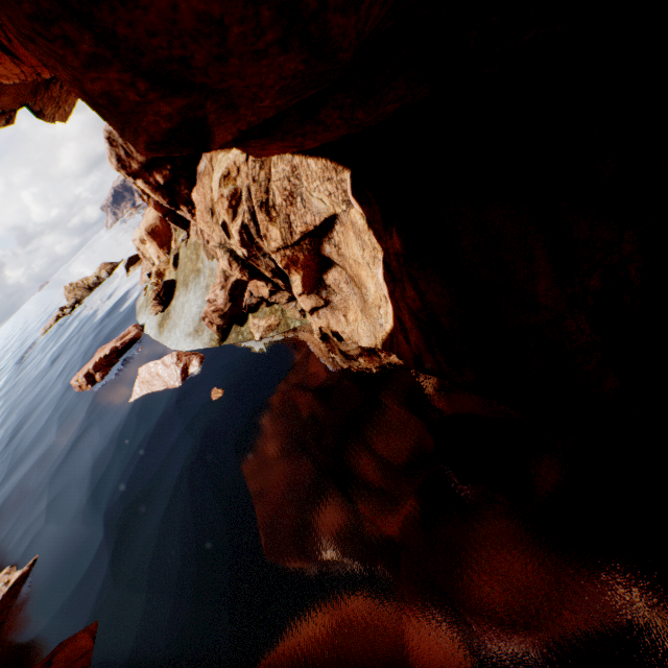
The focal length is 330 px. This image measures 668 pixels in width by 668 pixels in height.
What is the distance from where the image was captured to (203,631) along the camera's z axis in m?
5.25

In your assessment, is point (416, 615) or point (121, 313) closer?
point (416, 615)

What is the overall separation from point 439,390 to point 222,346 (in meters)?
7.93

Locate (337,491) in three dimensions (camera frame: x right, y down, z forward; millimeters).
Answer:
(59, 2528, 5375)

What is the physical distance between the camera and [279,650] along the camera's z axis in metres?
4.43

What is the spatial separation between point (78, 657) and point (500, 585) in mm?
7950

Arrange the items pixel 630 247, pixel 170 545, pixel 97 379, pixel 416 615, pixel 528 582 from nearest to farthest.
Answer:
pixel 630 247 → pixel 528 582 → pixel 416 615 → pixel 170 545 → pixel 97 379

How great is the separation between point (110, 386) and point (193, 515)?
38.0ft

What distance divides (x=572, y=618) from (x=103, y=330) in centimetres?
2890

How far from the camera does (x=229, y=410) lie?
8.59m

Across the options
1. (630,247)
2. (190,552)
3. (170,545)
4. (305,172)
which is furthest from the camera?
(170,545)

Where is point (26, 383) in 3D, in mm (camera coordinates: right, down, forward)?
(-28098, 4532, 30531)

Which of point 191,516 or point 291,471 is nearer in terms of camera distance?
point 291,471

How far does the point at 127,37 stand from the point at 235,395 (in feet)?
25.3

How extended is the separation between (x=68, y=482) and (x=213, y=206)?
11.2 m

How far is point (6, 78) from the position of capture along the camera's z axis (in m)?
15.2

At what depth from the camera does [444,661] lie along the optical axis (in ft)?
11.3

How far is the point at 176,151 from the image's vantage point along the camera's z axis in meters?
3.27

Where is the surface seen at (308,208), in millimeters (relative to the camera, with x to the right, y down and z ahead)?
(-474, -2330, 6188)

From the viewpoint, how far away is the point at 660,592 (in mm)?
2932

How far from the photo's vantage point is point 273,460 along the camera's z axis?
21.6 ft

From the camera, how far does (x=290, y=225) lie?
6.41m

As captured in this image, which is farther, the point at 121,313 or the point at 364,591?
the point at 121,313
